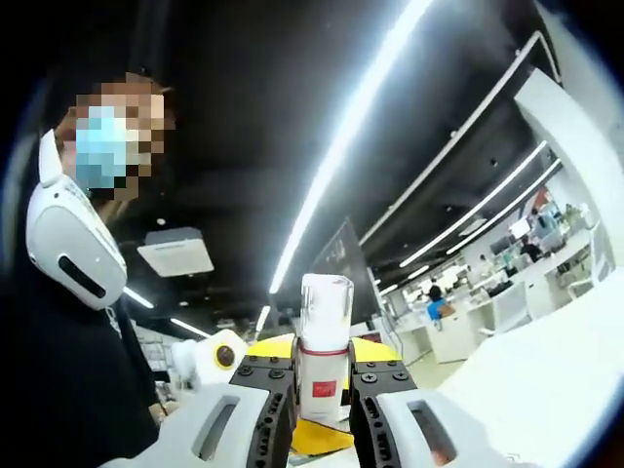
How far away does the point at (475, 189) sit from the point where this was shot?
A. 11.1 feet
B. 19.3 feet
A

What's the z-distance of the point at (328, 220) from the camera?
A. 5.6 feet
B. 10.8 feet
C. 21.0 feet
B

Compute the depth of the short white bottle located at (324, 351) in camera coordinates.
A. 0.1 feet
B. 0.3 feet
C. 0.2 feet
B

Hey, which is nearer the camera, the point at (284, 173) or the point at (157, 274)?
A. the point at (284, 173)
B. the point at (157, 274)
A

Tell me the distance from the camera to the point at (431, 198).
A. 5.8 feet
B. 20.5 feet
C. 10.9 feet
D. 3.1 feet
C

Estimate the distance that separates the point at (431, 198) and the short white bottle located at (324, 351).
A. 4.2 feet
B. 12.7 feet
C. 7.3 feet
B

